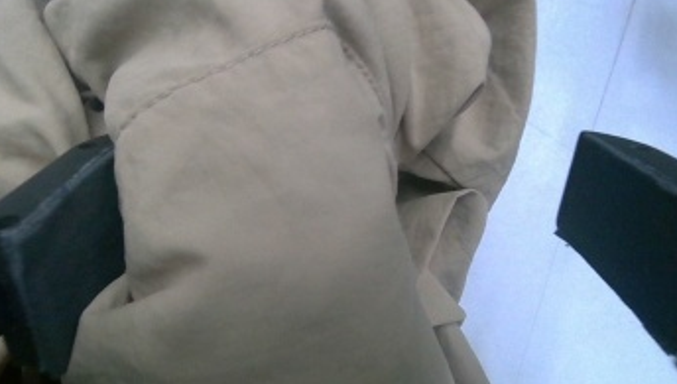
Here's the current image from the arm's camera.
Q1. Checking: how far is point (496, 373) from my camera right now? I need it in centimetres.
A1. 17.6 cm.

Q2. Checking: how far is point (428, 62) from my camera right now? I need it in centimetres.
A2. 12.4 cm.

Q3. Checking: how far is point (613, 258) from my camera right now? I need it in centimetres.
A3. 8.2 cm.

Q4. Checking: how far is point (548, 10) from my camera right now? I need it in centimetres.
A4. 26.0 cm.

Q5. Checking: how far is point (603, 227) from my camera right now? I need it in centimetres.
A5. 8.4 cm.

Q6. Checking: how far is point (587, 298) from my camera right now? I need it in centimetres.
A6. 19.9 cm.

